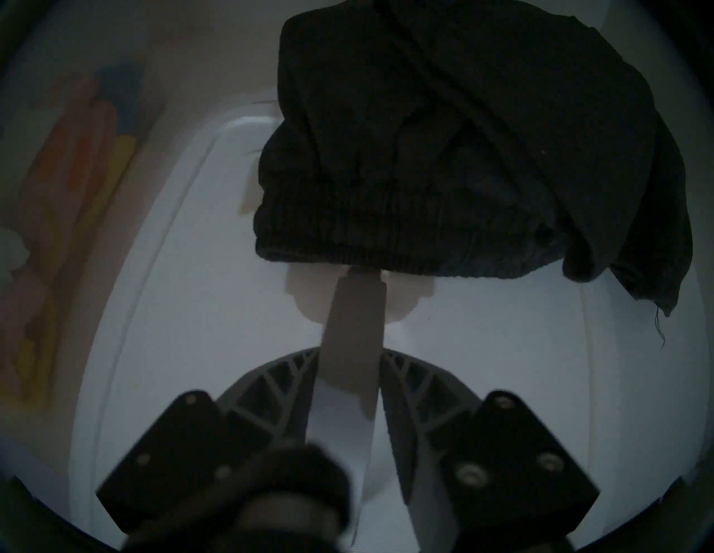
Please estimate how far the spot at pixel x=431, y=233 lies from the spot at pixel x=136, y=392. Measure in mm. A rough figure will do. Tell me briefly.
172 millimetres

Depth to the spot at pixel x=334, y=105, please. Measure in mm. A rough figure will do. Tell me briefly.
Approximately 116 millimetres.

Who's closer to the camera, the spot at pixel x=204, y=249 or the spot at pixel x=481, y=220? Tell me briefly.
The spot at pixel x=481, y=220 is nearer the lens.

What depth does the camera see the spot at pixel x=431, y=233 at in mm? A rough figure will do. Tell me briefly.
About 127 millimetres from the camera.

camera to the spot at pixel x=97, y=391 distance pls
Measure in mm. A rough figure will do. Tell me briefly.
123 millimetres or so.

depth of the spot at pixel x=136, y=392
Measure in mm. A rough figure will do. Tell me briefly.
Around 125 millimetres.

